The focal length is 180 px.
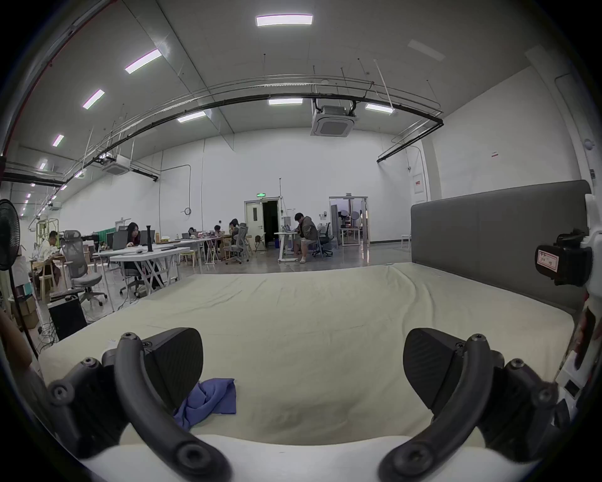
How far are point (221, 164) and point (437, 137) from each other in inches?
375.68

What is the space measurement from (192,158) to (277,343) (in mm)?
8733

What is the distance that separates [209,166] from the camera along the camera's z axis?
664.6 centimetres

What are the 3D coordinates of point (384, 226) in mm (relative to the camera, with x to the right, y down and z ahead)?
(3679, -661, 7351)

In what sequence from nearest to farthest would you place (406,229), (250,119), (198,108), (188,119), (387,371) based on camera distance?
(387,371)
(198,108)
(188,119)
(250,119)
(406,229)

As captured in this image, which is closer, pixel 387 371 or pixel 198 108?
pixel 387 371

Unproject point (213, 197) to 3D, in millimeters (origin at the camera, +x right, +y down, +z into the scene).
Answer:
(-3651, -1844, 6767)

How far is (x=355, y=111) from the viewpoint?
552.9 cm

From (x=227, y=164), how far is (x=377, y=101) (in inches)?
240.83

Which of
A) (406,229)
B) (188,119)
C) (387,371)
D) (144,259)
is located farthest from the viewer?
(406,229)

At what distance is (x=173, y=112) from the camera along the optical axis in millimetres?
3939

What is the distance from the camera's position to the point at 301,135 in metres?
6.809

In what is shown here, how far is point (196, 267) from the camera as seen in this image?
4289 millimetres

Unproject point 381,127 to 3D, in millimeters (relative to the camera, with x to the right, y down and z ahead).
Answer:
(3579, -5096, 6393)

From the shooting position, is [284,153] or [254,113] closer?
[254,113]

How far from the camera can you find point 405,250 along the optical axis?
514.2 centimetres

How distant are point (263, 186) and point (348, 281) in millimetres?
6607

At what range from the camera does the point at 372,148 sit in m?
6.991

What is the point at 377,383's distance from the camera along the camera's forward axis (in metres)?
0.289

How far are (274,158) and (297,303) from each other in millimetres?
7192

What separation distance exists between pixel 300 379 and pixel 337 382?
8.5 centimetres

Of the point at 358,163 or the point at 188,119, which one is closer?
the point at 188,119

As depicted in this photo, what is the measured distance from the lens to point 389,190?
23.623 feet
